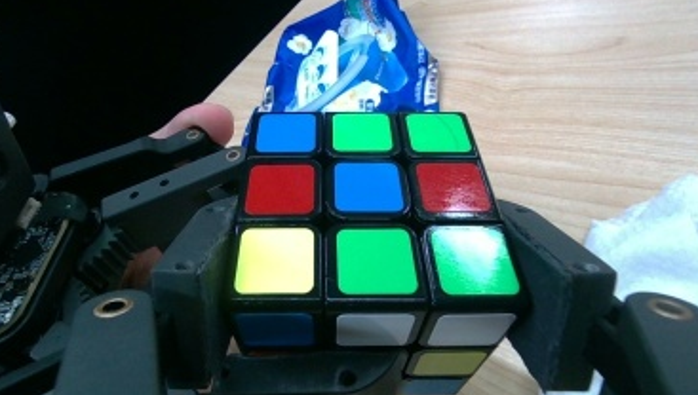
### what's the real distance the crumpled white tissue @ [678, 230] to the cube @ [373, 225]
Measured in 3D, the distance from the crumpled white tissue @ [678, 230] to the cube @ [373, 225] is 0.150 meters.

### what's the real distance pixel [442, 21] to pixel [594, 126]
Measured in 3D, the distance from pixel [442, 21] to pixel [594, 126] is 0.173 meters.

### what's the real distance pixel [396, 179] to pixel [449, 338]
Measured in 3D, the distance from pixel [396, 179] to pixel [449, 338] is 0.034 meters.

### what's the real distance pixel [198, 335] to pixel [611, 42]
Measured in 3D, the distance from pixel [198, 335] to pixel [611, 42] is 0.275 meters.

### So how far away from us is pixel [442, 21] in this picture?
From the viewpoint of this photo, pixel [442, 21] is 0.342 meters away.

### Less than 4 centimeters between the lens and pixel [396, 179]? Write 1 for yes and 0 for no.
0

